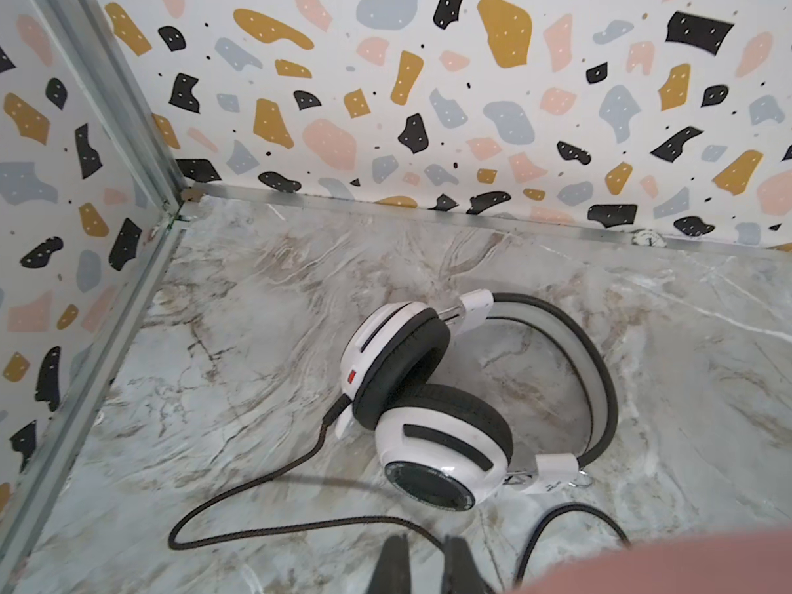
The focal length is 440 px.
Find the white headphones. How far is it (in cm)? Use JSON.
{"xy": [444, 436], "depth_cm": 28.5}
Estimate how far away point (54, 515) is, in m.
0.331
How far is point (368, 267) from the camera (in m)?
0.468
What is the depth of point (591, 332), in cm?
44.5
